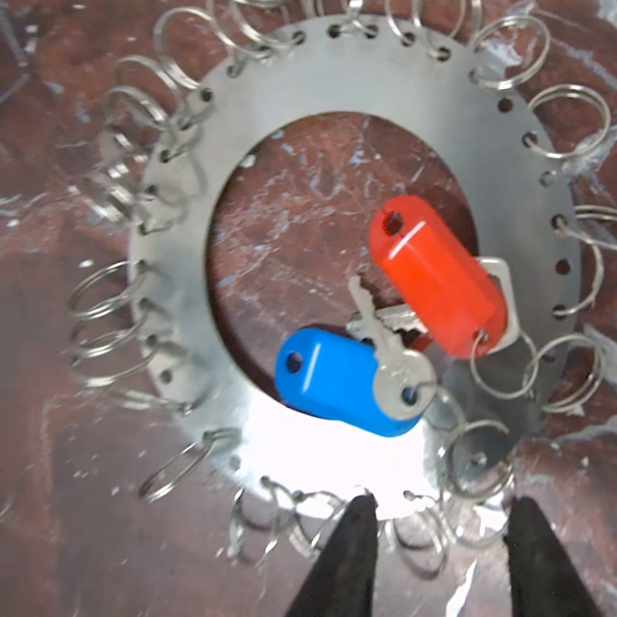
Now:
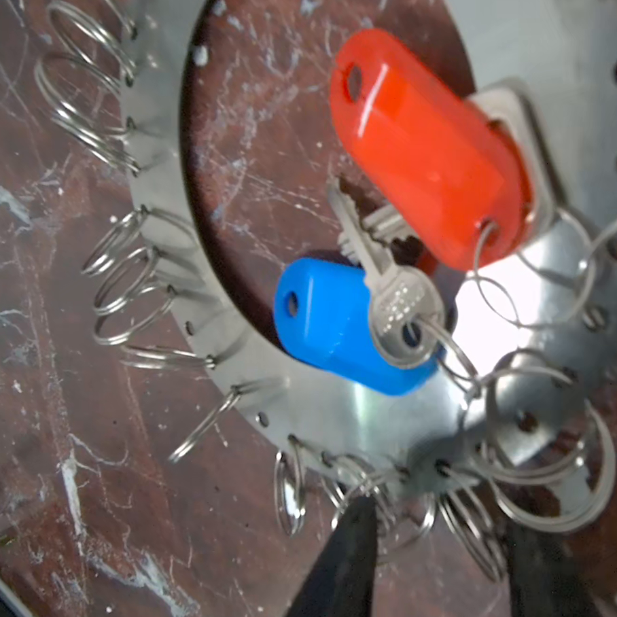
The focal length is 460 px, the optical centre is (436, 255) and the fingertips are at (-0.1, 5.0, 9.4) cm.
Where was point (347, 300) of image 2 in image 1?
[352, 366]
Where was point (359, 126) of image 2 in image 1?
[392, 251]
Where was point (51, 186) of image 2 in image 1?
out of view
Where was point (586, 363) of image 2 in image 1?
[522, 422]
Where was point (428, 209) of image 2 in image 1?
[439, 317]
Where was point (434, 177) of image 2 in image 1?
[447, 298]
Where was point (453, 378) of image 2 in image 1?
[432, 428]
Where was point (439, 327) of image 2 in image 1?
[432, 392]
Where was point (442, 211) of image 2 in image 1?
[450, 320]
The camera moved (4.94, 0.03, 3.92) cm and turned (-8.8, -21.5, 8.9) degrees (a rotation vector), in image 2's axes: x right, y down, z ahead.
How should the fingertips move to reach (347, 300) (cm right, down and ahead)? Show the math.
In image 1: (352, 366)
Lens distortion: small
Without the rotation = (352, 366) rotated by (8.8, 21.5, -8.9) degrees = (539, 291)
Shift in x = 539 - 347 = 192 px
Pixels from centre = 539 - 436 = 103 px
Depth = (focal length * move right - pixels from centre * move ahead) / shift = (460 * 4.94 - 103 * 3.92) / 192 = (2272.4 - 403.76) / 192 = 1868.64 / 192 = 9.7 cm
Right of the camera = (x - centre x) * depth / focal length = (347 - 436) * 9.7 / 460 = -1.9 cm
Down from the camera = (y - centre y) * depth / focal length = (300 - 255) * 9.7 / 460 = 0.9 cm
Offset = (right, down, depth) - fingertips = (-1.9, 0.9, 9.7) - (-0.1, 5.0, 9.4) = (-1.8, -4.1, 0.3) cm
Between the fingers? no
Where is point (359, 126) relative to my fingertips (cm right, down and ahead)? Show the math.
In image 1: (392, 251)
Lens distortion: small
Without the rotation = (392, 251) rotated by (8.8, 21.5, -8.9) degrees = (563, 171)
Shift in x = 563 - 359 = 204 px
Pixels from centre = 563 - 436 = 127 px
Depth = (focal length * move right - pixels from centre * move ahead) / shift = (460 * 4.94 - 127 * 3.92) / 204 = (2272.4 - 497.84) / 204 = 1774.56 / 204 = 8.7 cm
Right of the camera = (x - centre x) * depth / focal length = (359 - 436) * 8.7 / 460 = -1.5 cm
Down from the camera = (y - centre y) * depth / focal length = (126 - 255) * 8.7 / 460 = -2.4 cm
Offset = (right, down, depth) - fingertips = (-1.5, -2.4, 8.7) - (-0.1, 5.0, 9.4) = (-1.4, -7.4, -0.7) cm
Between the fingers? no
